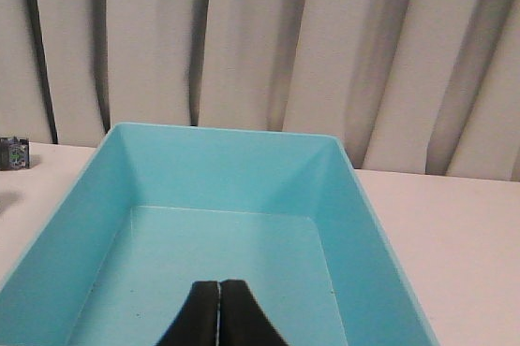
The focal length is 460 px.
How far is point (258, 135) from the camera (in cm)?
48.4
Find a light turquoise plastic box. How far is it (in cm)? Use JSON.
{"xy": [173, 207], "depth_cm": 52.8}
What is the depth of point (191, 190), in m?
0.517
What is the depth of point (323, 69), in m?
0.576
